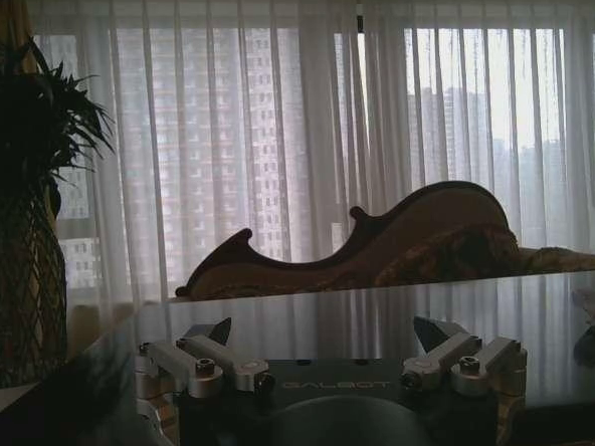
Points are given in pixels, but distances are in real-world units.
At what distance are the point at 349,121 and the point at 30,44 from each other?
168.8 cm

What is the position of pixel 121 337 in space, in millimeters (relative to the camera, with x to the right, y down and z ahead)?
(-209, 135, 466)

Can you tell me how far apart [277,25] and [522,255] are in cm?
192.0

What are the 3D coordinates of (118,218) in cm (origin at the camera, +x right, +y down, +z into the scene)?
(-108.1, -2.7, 239.5)

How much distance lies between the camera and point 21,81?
1.52 m

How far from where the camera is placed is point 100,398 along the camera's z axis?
314 millimetres

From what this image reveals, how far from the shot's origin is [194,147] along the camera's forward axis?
2.42 meters

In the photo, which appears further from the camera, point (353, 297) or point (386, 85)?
point (386, 85)

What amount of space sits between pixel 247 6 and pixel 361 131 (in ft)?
3.39

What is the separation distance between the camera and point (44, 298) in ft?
5.86

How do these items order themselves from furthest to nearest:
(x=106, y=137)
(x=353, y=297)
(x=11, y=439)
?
(x=106, y=137)
(x=353, y=297)
(x=11, y=439)

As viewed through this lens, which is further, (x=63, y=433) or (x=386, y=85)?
(x=386, y=85)

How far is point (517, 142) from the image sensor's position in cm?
266.1

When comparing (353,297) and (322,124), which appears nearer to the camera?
(353,297)

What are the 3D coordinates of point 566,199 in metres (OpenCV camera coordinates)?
(1.865, -0.164, 2.702)

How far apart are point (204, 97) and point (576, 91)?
8.241 feet

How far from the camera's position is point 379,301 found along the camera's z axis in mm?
597

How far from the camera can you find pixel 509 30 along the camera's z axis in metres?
2.66

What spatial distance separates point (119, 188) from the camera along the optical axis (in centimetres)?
239.4

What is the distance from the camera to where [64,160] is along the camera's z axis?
1.75 metres

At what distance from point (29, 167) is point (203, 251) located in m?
1.03

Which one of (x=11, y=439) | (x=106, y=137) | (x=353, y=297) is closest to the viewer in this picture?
(x=11, y=439)

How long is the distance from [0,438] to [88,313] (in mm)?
2421
